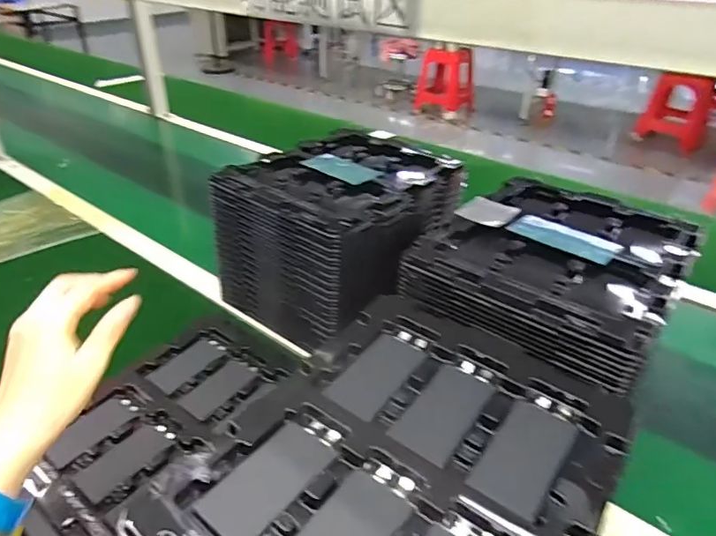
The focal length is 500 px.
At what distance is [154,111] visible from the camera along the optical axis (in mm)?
1387

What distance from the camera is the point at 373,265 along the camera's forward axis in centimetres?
73.0

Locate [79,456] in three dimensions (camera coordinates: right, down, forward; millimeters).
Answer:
(-269, 182, 479)

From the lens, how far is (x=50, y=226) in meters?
0.878

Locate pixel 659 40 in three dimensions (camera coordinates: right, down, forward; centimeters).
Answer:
(19.8, -15.0, 33.8)

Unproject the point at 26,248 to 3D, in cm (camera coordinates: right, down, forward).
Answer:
(-56.9, -3.4, 84.9)

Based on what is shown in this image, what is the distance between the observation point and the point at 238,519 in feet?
0.936

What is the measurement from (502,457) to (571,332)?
12.8 cm

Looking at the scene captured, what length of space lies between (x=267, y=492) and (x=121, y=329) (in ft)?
0.551

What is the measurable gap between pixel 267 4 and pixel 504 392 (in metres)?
0.401

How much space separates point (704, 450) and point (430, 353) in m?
0.371

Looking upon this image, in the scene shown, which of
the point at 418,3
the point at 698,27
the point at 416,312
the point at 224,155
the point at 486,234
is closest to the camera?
the point at 698,27

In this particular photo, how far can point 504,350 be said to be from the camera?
1.304ft

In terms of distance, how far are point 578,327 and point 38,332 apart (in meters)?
0.397

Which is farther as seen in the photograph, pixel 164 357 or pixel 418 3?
pixel 164 357

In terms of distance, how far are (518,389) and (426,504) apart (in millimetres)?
118

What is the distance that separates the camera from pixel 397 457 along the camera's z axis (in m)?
0.329

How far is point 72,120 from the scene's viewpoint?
1.383 meters

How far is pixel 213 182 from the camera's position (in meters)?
0.609

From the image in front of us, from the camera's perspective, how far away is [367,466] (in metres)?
0.322

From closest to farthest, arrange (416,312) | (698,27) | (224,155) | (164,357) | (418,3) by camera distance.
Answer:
(698,27) → (418,3) → (416,312) → (164,357) → (224,155)

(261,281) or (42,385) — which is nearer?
(42,385)

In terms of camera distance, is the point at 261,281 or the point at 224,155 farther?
the point at 224,155
